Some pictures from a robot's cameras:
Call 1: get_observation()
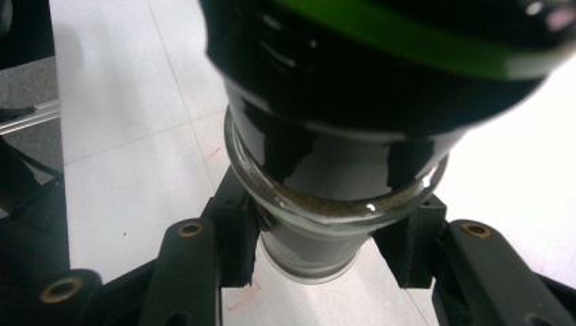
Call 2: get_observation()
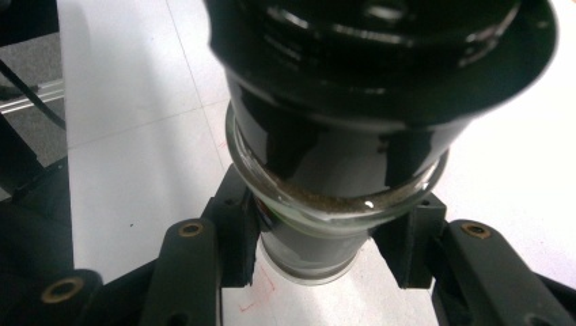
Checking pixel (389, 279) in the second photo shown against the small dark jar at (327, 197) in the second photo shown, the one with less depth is the small dark jar at (327, 197) in the second photo shown.
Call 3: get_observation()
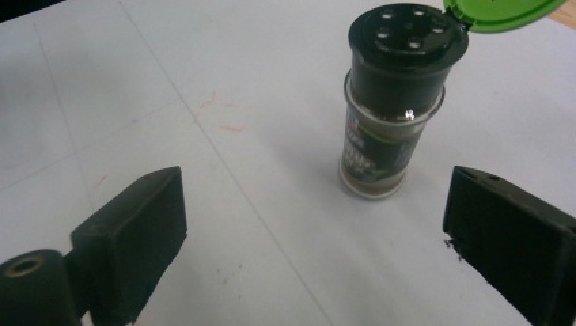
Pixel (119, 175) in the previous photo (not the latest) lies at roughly 8.5 inches from the camera.
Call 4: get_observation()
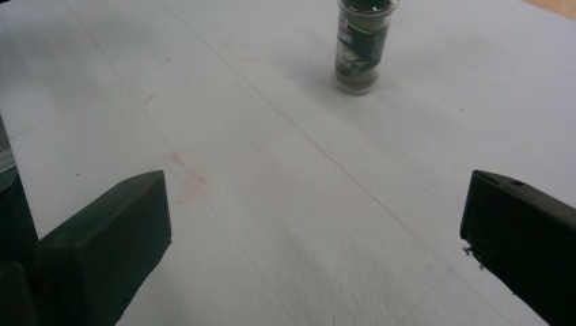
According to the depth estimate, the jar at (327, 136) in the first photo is 1.8 inches from the camera.
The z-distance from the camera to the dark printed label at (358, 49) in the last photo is 8.8 inches.
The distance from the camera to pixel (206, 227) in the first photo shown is 2.8 inches.
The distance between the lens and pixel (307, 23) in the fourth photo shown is 12.8 inches.
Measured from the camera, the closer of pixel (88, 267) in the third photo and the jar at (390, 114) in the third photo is pixel (88, 267) in the third photo.
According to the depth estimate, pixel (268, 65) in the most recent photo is 11.4 inches from the camera.
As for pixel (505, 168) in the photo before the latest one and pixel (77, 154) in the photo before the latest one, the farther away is pixel (77, 154) in the photo before the latest one.
